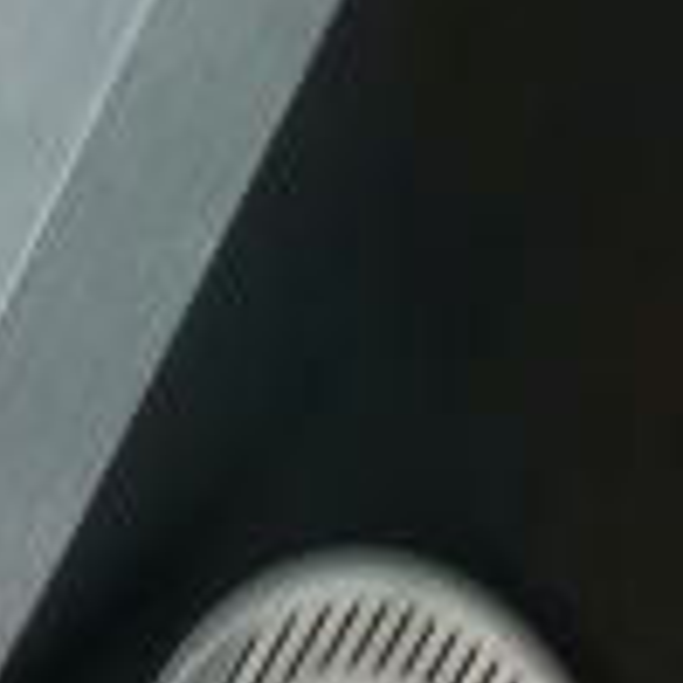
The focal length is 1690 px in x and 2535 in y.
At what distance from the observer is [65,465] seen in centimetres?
47.2

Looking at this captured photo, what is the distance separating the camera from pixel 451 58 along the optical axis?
46.2cm

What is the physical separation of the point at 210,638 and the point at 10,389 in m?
0.076

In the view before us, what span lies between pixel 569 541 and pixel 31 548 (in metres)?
0.149

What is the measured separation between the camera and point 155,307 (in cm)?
46.9

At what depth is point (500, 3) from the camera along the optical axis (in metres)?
0.461

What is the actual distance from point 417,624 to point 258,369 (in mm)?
65

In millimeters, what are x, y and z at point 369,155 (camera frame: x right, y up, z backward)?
(8, 34, -464)

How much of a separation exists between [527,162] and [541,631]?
0.086m

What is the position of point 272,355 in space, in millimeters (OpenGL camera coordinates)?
(-19, -3, -468)

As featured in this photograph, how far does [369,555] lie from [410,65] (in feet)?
0.297

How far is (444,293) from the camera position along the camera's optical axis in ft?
1.528

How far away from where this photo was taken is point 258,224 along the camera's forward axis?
467mm

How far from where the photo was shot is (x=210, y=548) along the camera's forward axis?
0.471m

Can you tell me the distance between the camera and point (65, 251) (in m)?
0.470

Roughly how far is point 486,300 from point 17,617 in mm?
143

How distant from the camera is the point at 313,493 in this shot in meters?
0.470

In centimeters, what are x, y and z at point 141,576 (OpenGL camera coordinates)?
(-5.6, -4.4, -47.3)
